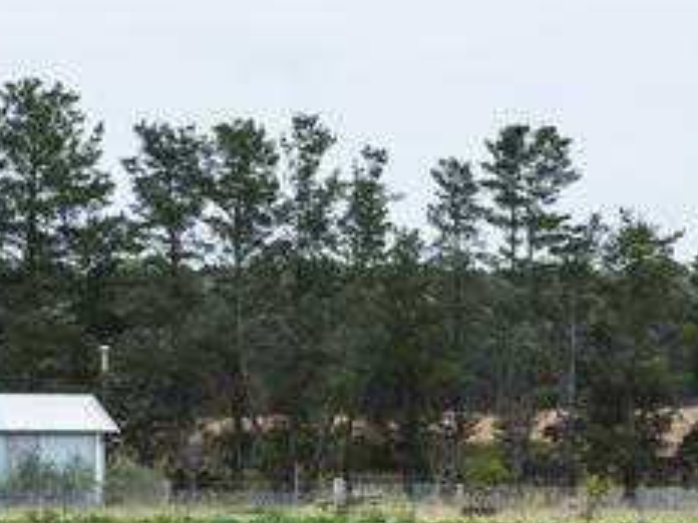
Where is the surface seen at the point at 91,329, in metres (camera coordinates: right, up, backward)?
(-9.25, -2.43, -70.64)

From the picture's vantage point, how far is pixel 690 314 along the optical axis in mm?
71882

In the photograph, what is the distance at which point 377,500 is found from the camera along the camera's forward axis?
50.9 meters

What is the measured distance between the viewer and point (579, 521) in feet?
141

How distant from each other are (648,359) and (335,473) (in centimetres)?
1161

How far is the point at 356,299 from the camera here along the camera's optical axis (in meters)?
68.4

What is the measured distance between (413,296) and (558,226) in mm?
5954

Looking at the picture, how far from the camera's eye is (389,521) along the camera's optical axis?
37.9 metres

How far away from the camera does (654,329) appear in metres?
69.9

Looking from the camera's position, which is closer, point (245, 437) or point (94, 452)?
point (94, 452)

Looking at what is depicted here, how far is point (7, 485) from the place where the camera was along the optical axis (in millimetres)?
52586

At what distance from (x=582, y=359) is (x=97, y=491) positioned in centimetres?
2335

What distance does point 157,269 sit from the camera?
6934cm

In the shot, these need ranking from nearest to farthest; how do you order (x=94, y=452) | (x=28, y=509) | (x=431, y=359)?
1. (x=28, y=509)
2. (x=94, y=452)
3. (x=431, y=359)

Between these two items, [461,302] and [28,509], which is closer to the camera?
[28,509]

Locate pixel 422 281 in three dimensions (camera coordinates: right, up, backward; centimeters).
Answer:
(258, -69, -6955)

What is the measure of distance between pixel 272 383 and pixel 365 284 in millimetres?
4954

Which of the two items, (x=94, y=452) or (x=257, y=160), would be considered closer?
(x=94, y=452)

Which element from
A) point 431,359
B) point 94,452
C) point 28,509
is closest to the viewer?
point 28,509

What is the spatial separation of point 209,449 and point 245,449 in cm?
132

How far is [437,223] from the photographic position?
2822 inches

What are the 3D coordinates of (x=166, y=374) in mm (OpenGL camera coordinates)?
(-6334, -3926, -68419)

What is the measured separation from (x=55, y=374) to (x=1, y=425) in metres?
13.5
